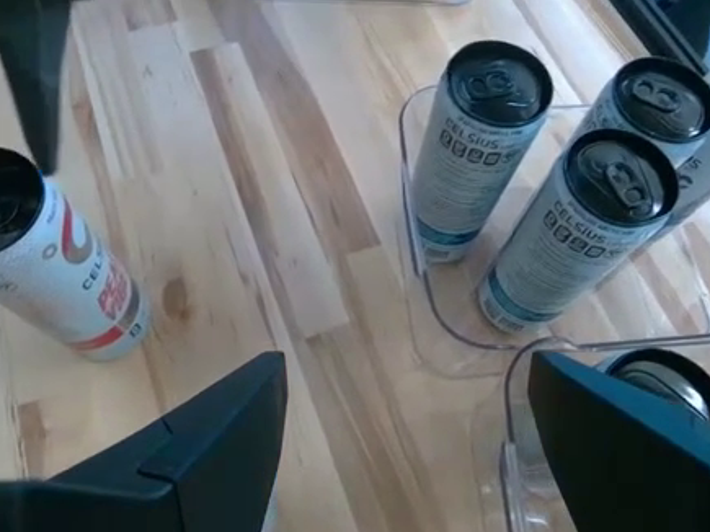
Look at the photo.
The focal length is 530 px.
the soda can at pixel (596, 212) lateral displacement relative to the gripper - 9.1 cm to the right
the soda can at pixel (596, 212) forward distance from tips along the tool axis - 13.5 cm
